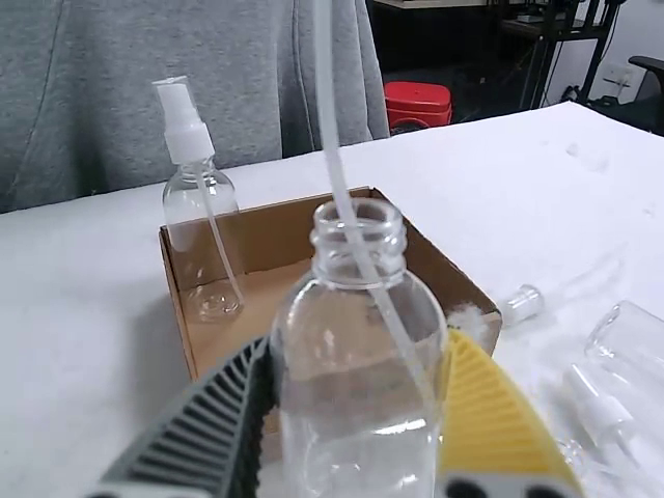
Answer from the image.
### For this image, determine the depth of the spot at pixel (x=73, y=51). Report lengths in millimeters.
381

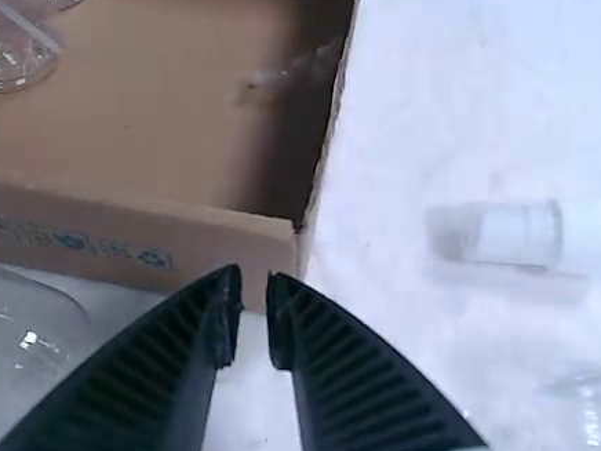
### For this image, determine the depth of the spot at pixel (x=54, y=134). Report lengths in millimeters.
207

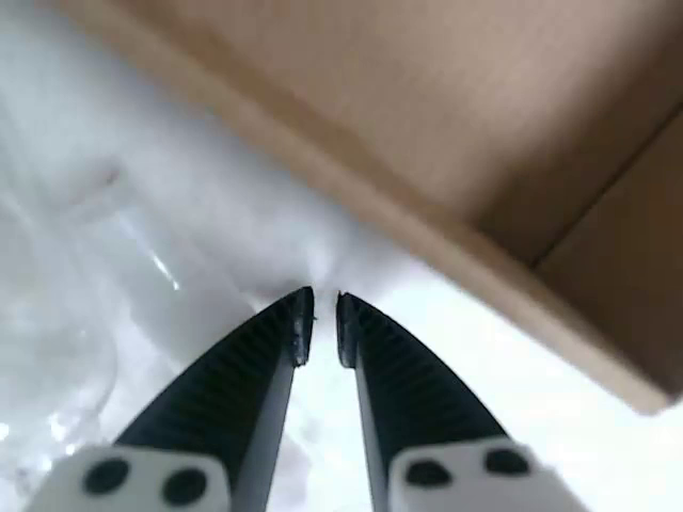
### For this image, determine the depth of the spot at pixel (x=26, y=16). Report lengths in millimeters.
102

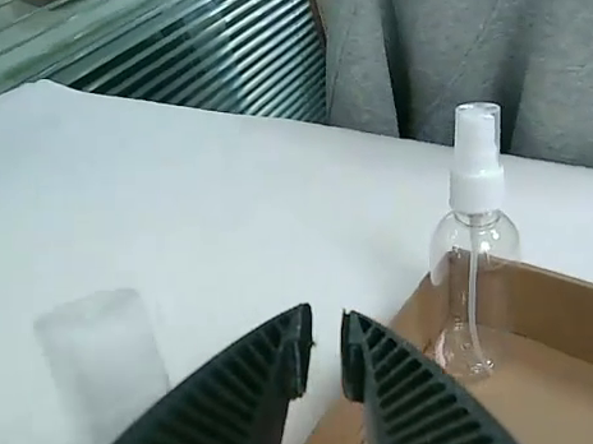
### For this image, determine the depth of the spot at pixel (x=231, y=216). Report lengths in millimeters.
452

